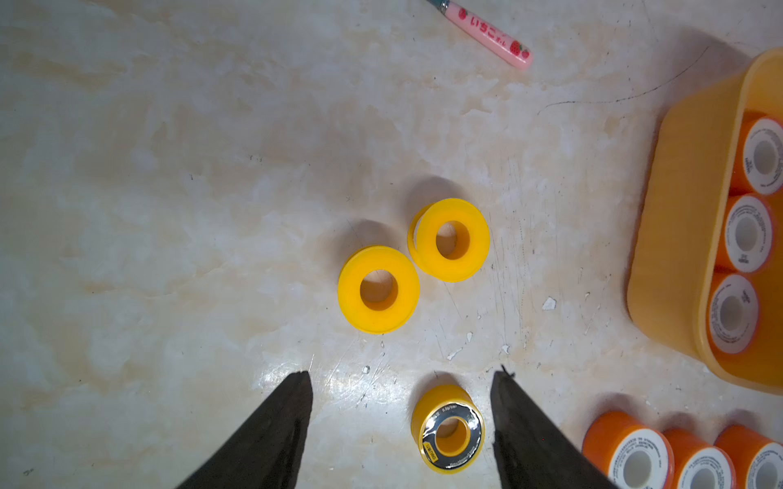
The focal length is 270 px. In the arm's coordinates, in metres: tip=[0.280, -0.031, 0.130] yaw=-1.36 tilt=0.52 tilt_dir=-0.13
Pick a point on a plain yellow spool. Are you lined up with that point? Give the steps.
Plain yellow spool: pixel (376, 318)
Where the gripper would land: (367, 318)
Offset right in the image ≈ 0.006 m
Offset up in the image ≈ 0.000 m
Image right, in the arm's axes = (cos(yaw), sin(yaw)) = (cos(-1.36), sin(-1.36)) = (0.209, -0.978)
Image up, in the arm's axes = (-sin(yaw), cos(yaw)) = (0.978, 0.209)
Move = offset right · image right + offset up · image up = 0.006 · (0.209, -0.978) + 0.000 · (0.978, 0.209) = (0.001, -0.006) m
New position = tip + move = (0.280, -0.031) + (0.001, -0.006) = (0.281, -0.037) m
Distance to move = √(0.001² + (-0.006)²) = 0.006 m
Lined up (within 0.02 m)? 0.006 < 0.02, so yes
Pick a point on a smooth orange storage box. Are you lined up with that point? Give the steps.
Smooth orange storage box: pixel (670, 280)
Where the gripper would land: (367, 318)
Offset right in the image ≈ 0.238 m
Offset up in the image ≈ 0.020 m
Image right, in the arm's axes = (cos(yaw), sin(yaw)) = (cos(-1.36), sin(-1.36)) = (0.209, -0.978)
Image up, in the arm's axes = (-sin(yaw), cos(yaw)) = (0.978, 0.209)
Move = offset right · image right + offset up · image up = 0.238 · (0.209, -0.978) + 0.020 · (0.978, 0.209) = (0.069, -0.229) m
New position = tip + move = (0.280, -0.031) + (0.069, -0.229) = (0.349, -0.260) m
Distance to move = √(0.069² + (-0.229)²) = 0.239 m
Lined up (within 0.02 m)? 0.239 ≥ 0.02, so no
